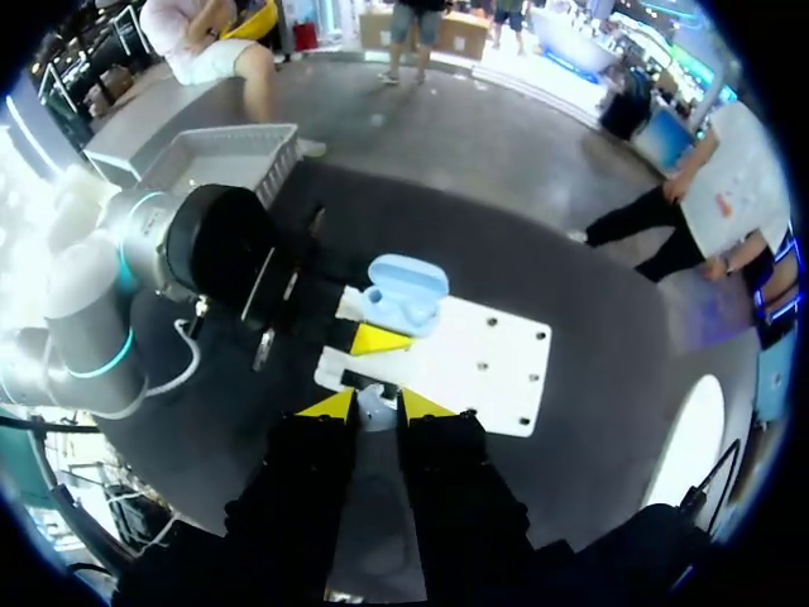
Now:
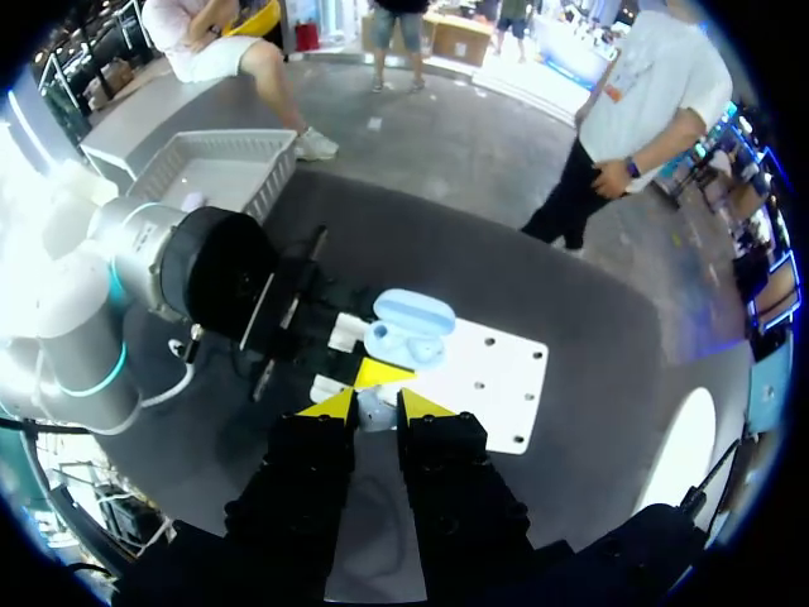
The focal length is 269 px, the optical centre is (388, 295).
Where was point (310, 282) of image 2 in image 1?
[308, 255]
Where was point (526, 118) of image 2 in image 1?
[527, 109]
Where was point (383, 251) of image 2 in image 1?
[384, 235]
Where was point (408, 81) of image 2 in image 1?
[410, 77]
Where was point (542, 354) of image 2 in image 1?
[546, 335]
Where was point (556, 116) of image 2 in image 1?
[558, 108]
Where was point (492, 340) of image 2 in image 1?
[494, 321]
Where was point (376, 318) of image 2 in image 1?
[370, 283]
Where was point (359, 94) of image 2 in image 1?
[360, 90]
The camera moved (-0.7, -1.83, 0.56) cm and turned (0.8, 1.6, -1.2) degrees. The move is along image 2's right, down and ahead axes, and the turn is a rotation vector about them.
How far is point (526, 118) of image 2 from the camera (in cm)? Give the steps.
Same point in image 1: (527, 109)
Lens distortion: too large to triangulate
Depth ≈ 170.3 cm
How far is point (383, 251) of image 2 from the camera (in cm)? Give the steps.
Same point in image 1: (384, 235)
Lens distortion: small
With the camera's turn undone = (384, 235) rotated by (-0.8, -1.6, 1.2) degrees = (378, 239)
Shift in y = 239 − 251 = -12 px
Pixels from centre = 239 − 295 = -56 px
Depth = (focal length × move down − pixels from centre × move ahead) / shift = (269 × (-1.83) − (-56) × 0.56) / (-12) = (-492.27 − (-31.36)) / (-12) = -460.91 / (-12) = 38.4 cm
